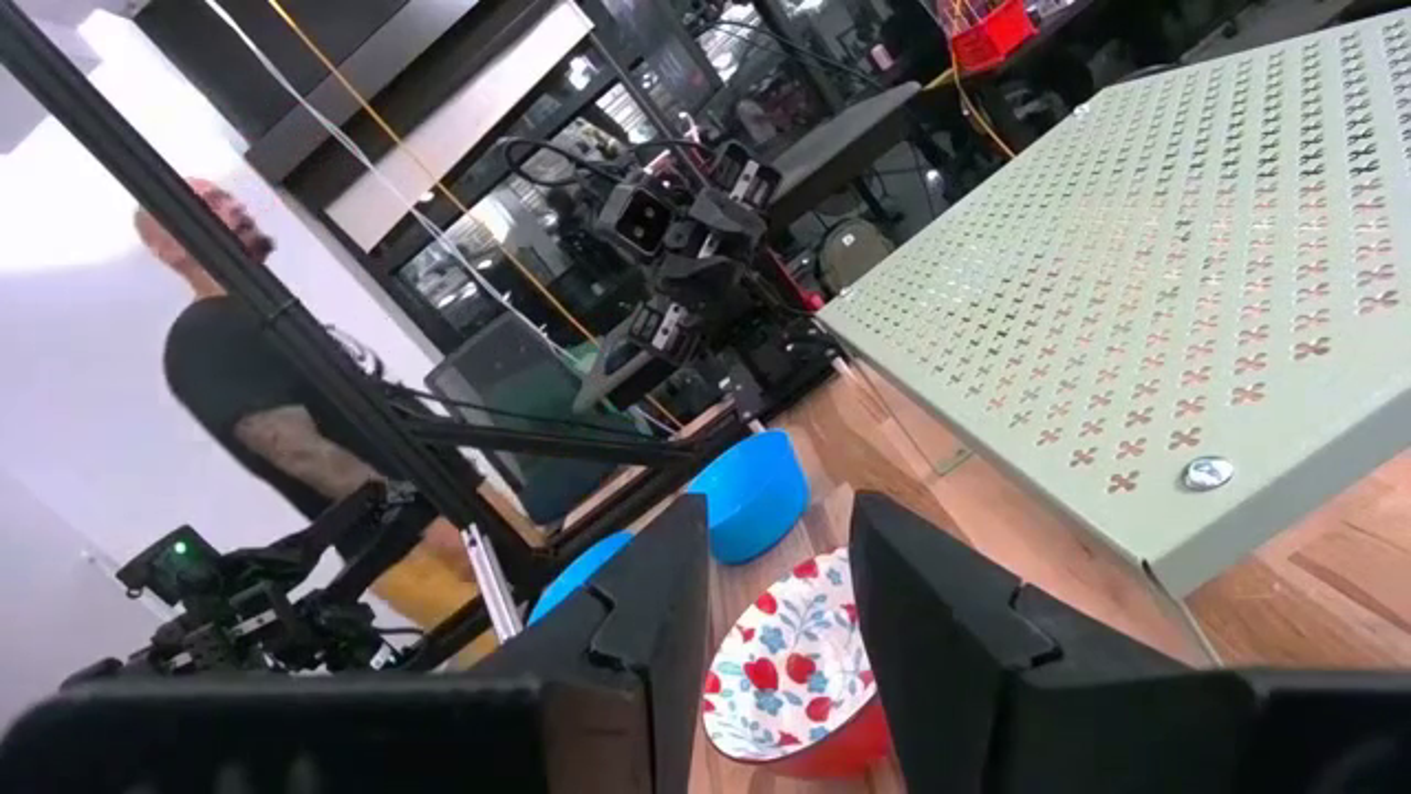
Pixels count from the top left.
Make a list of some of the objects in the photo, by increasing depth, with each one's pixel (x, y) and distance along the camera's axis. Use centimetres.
perforated metal shelf: [1180, 316]; 19.6 cm
red strawberry-patterned bowl: [790, 689]; 36.6 cm
blue bowl: [755, 492]; 53.8 cm

